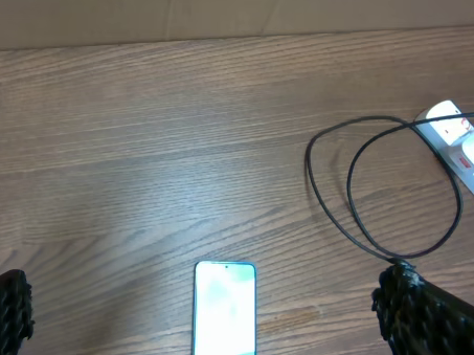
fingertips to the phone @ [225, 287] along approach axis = 235 millimeters.
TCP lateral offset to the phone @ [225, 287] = Right: 38 millimeters.
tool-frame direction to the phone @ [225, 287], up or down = Down.
